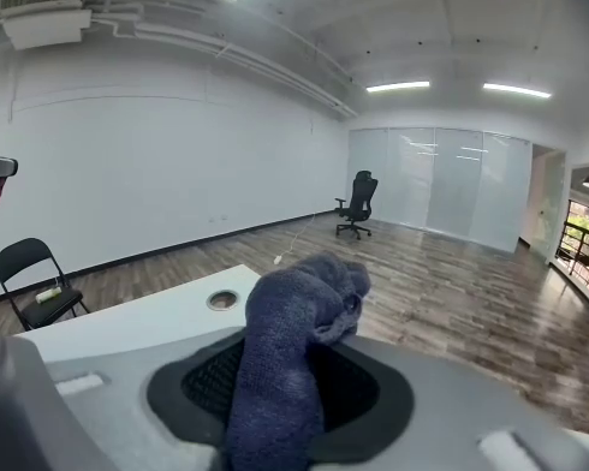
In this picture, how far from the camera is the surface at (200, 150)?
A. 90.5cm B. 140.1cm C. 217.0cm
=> C
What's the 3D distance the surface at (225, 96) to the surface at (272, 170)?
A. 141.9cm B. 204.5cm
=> A
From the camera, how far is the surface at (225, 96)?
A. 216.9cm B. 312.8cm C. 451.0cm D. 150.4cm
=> A
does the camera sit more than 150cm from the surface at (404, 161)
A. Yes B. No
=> A
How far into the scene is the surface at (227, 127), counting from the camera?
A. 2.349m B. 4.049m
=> A
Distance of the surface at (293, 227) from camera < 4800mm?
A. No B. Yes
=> B
